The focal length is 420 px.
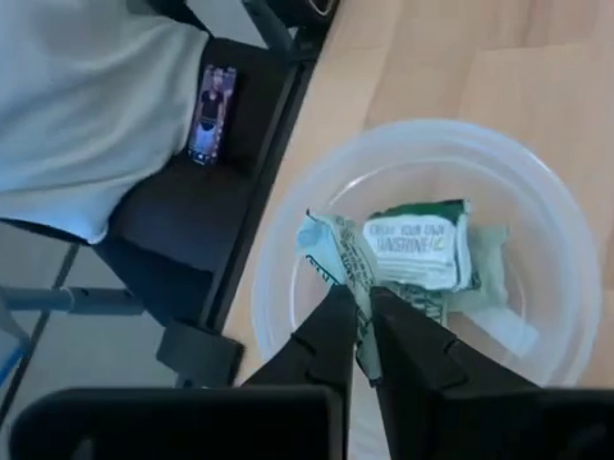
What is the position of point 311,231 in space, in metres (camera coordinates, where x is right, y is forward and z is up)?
(0.001, 0.117, -0.001)

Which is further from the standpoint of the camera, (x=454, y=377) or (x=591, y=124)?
(x=591, y=124)

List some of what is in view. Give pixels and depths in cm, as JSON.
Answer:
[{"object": "pale green sachet", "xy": [335, 261], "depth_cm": 11.0}]

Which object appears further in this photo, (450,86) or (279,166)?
(279,166)

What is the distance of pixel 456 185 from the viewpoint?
0.598 feet

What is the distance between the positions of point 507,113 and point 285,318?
5.15 inches

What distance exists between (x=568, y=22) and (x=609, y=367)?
144mm

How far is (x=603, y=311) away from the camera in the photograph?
14.1 centimetres

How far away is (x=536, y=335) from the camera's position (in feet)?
0.488

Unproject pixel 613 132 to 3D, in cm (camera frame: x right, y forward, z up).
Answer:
(11.8, 15.6, 3.8)

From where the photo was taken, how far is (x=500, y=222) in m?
0.168

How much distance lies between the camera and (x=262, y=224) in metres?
0.234

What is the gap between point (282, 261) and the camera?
0.160m

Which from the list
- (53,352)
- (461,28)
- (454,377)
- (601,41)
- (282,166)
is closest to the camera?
(454,377)

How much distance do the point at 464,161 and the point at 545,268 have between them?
2.13 inches

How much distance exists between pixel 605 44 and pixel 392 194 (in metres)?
0.107

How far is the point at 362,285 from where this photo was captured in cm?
10.7

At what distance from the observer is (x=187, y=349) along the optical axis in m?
0.232
